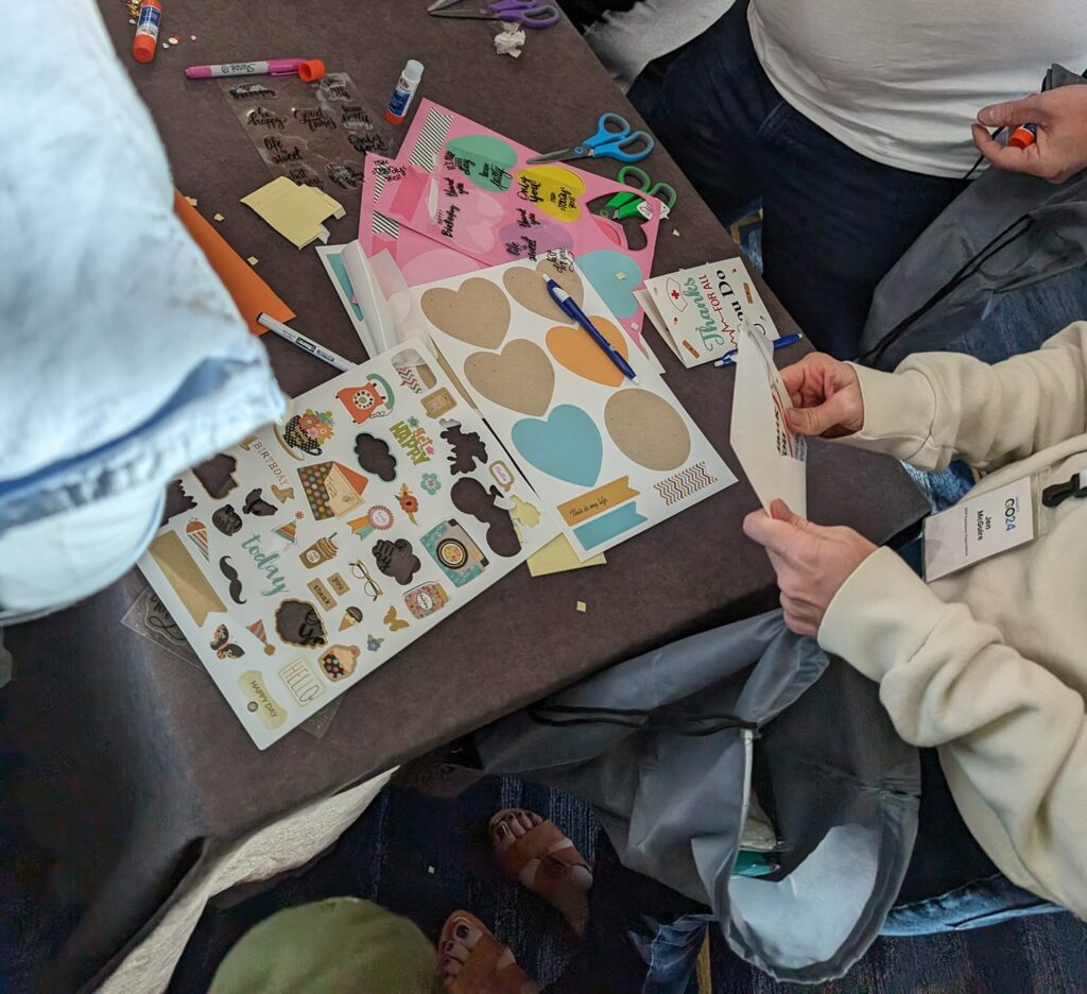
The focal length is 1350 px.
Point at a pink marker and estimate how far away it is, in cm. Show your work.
Location: (262, 69)
Opposite edges: (185, 71), (324, 68)
Span in pixels = sqrt((324 - 185)^2 + (71 - 68)^2) = 139 px
True span ≈ 13.3 cm
Distance = focal length * true span / span in pixels = 1350 * 13.3 / 139 = 129.2 cm
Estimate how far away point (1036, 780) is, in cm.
99.4
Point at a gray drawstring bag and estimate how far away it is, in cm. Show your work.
Location: (707, 774)
Opposite edges: (567, 689), (902, 875)
Span in pixels = sqrt((902 - 567)^2 + (875 - 689)^2) = 383 px
True span ≈ 30.3 cm
Distance = focal length * true span / span in pixels = 1350 * 30.3 / 383 = 106.8 cm
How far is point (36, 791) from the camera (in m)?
1.122
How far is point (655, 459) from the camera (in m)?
1.200
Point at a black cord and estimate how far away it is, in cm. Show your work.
Location: (633, 719)
Opposite edges: (529, 713), (757, 727)
Span in pixels = sqrt((757 - 529)^2 + (727 - 713)^2) = 228 px
True span ≈ 18.9 cm
Distance = focal length * true span / span in pixels = 1350 * 18.9 / 228 = 111.9 cm
